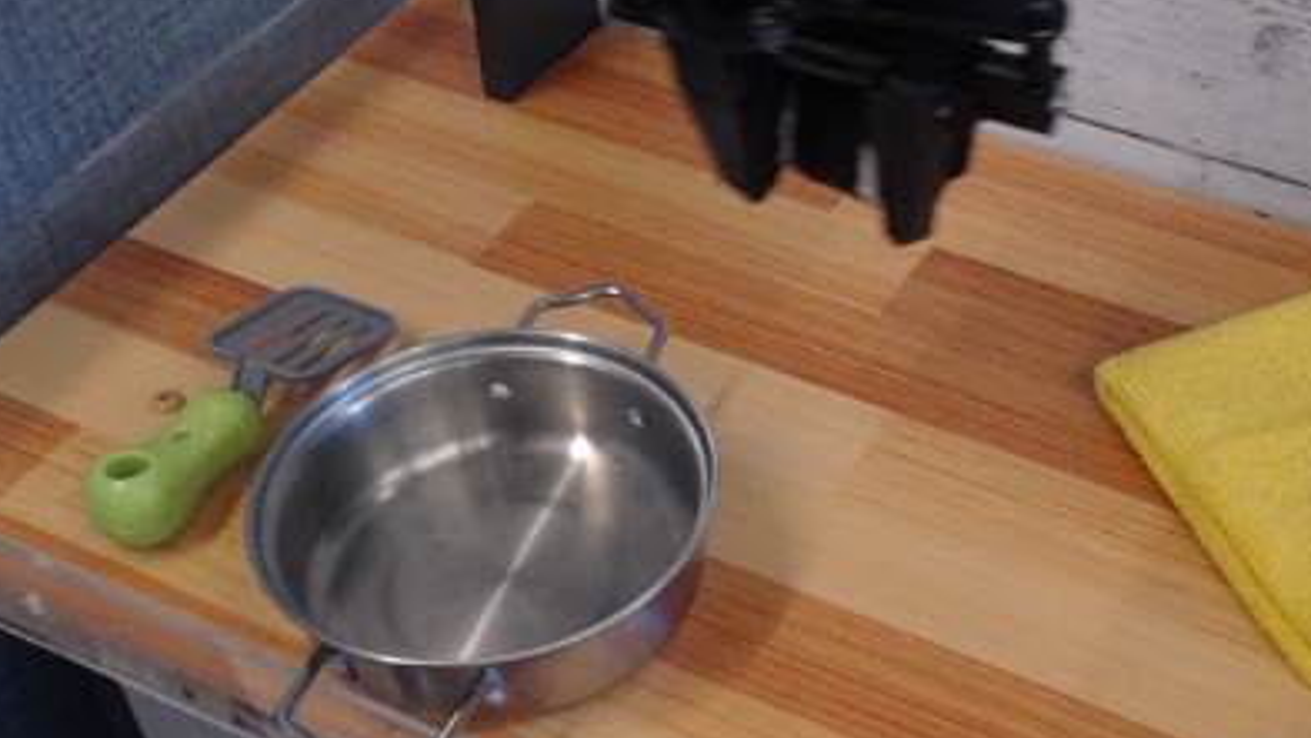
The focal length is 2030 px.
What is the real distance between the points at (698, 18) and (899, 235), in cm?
6.3
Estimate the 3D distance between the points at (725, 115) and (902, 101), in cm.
4.5
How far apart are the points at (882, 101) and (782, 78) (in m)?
0.05
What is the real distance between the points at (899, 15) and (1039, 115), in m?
0.04
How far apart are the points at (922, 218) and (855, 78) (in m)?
0.03
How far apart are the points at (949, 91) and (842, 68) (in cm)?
2.7
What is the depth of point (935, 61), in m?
0.40
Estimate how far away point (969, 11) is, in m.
0.39
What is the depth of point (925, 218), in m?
0.43
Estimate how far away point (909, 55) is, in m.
0.40
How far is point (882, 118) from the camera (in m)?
0.41
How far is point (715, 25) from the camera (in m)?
0.41
